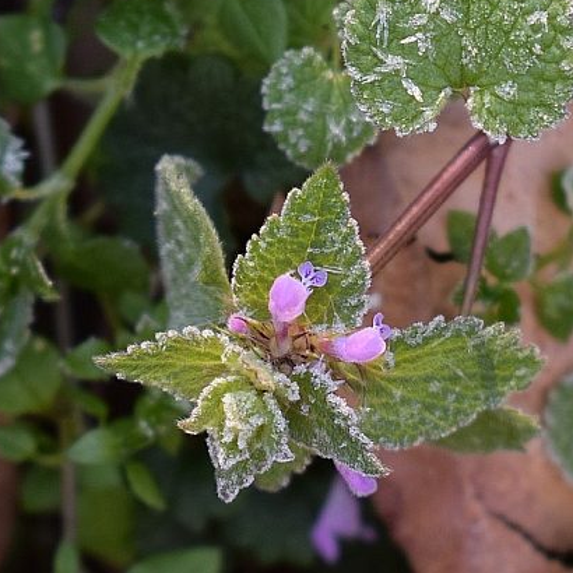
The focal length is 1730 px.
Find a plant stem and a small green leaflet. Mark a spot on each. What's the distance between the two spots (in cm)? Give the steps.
Plant stem: pixel (484, 222), depth ≈ 17.7 cm
Small green leaflet: pixel (466, 25), depth ≈ 16.2 cm
Gap in the image plane ≈ 1.9 cm
Depth gap = 17.7 - 16.2 = 1.5 cm
Distance = √(gap in the image plane² + depth gap²) = √(1.9² + 1.5²) = 2.4 cm
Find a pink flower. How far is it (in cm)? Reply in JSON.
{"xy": [362, 343], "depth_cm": 15.3}
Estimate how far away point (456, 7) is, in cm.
16.1
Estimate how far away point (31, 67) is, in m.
0.209
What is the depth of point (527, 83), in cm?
16.1
